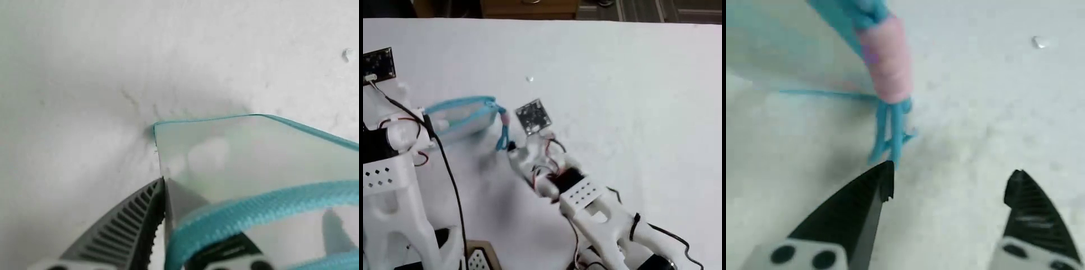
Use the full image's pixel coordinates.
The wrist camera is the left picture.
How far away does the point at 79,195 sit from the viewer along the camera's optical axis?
0.270 m

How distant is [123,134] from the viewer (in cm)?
27.6

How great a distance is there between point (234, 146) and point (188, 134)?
47mm

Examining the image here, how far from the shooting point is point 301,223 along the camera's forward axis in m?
0.247

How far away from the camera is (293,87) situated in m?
0.280

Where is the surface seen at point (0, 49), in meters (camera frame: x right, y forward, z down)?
(-0.202, 0.286, -0.099)

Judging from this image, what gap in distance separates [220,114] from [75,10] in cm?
20.3

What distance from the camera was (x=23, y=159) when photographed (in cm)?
27.4

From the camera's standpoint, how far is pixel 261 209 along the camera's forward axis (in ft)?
0.302

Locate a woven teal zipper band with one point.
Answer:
(252,210)

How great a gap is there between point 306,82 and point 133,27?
203 mm

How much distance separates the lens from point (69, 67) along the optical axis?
0.930 feet

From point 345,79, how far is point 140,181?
0.251 meters

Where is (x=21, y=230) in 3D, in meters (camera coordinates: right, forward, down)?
(-0.166, 0.267, 0.099)

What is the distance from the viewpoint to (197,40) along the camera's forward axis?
286 millimetres
